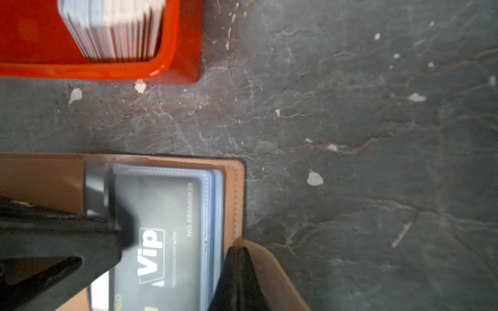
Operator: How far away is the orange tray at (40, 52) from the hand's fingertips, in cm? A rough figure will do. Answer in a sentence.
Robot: The distance from the fingertips to the orange tray is 14 centimetres.
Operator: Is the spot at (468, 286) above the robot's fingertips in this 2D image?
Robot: No.
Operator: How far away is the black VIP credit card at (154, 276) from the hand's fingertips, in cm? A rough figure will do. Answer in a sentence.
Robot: The distance from the fingertips to the black VIP credit card is 5 centimetres.
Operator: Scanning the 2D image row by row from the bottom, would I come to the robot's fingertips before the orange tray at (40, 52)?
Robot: Yes.
